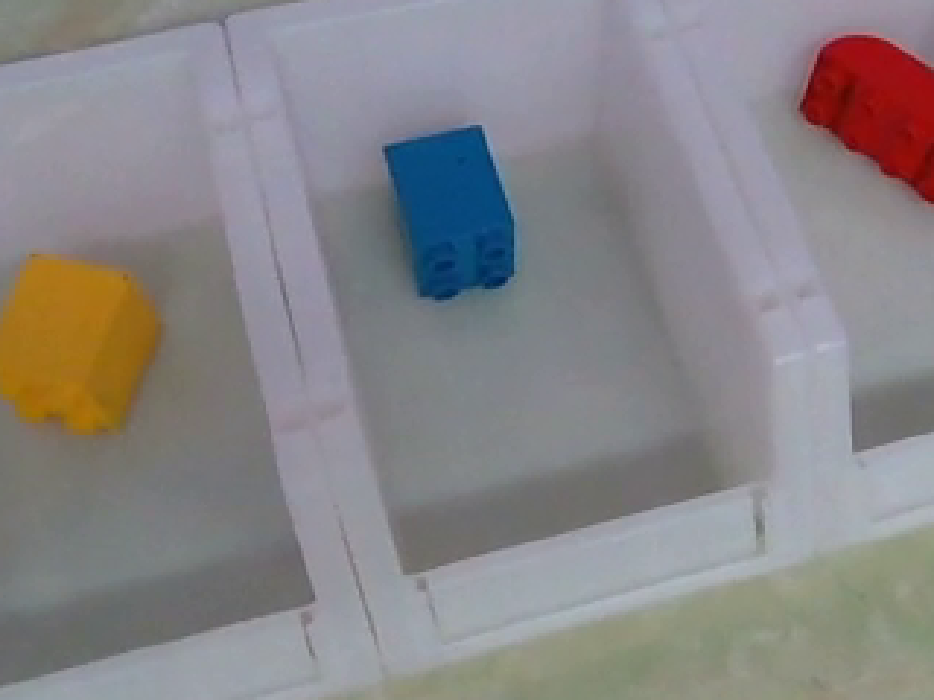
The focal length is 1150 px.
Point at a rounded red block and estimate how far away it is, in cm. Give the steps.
Position in the image: (897, 118)
Opposite edges: (866, 155), (926, 65)
Span in pixels = sqrt((926 - 866)^2 + (155 - 65)^2) = 108 px
Real span: about 3.4 cm
Depth = focal length * real span / span in pixels = 1150 * 3.4 / 108 = 36.2 cm
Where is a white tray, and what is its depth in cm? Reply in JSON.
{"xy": [576, 581], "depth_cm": 30.1}
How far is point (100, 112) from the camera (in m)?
0.319
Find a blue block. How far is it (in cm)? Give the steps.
Position in the image: (450, 211)
Opposite edges: (435, 135), (474, 290)
Span in pixels = sqrt((474 - 435)^2 + (290 - 135)^2) = 160 px
Real span: about 5.0 cm
Depth = focal length * real span / span in pixels = 1150 * 5.0 / 160 = 35.9 cm
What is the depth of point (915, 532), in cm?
35.2
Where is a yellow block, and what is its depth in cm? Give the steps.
Position in the image: (68, 345)
Opposite edges: (37, 421), (106, 266)
Span in pixels = sqrt((106 - 37)^2 + (421 - 266)^2) = 170 px
Real span: about 5.0 cm
Depth = focal length * real span / span in pixels = 1150 * 5.0 / 170 = 33.8 cm
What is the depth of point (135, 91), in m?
0.316
